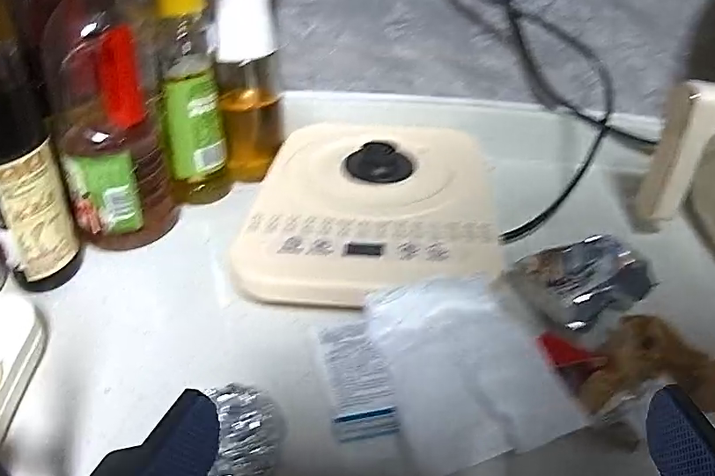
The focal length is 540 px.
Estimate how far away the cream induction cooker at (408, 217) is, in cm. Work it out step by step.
Real size ≈ 16.5 cm
Edge pixels: (251, 211), (494, 221)
Size in pixels = √((494 − 251)² + (221 − 211)²) = 243 px
Depth = focal length × real size ÷ size in pixels = 540 × 16.5 ÷ 243 = 36.7 cm
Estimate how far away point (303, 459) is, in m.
0.236
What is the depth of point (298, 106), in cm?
48.0
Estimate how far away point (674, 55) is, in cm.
45.6
